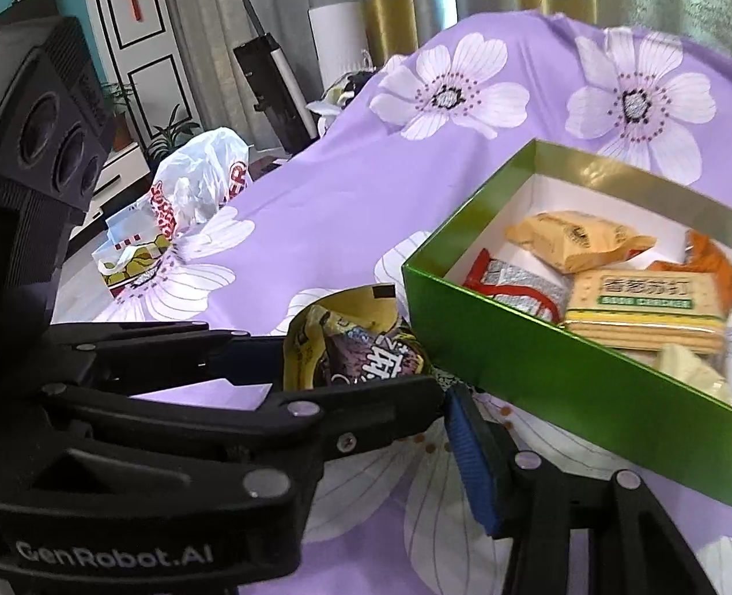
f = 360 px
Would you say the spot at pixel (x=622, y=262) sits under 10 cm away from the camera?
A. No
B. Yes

A

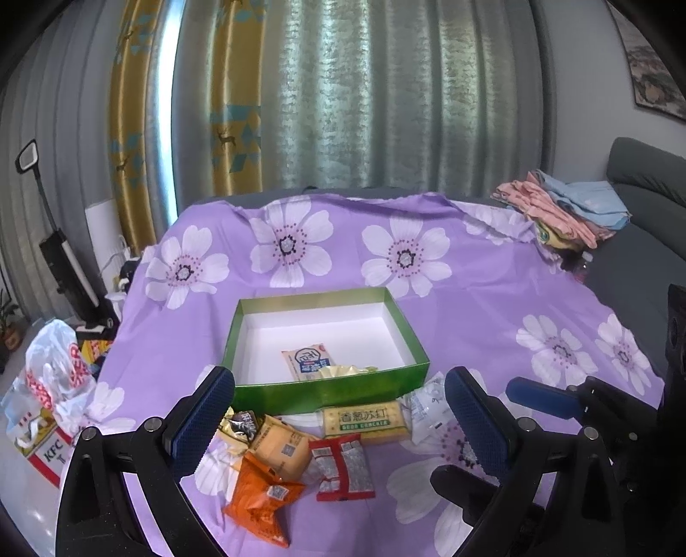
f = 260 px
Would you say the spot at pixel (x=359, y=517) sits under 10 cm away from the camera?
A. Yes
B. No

B

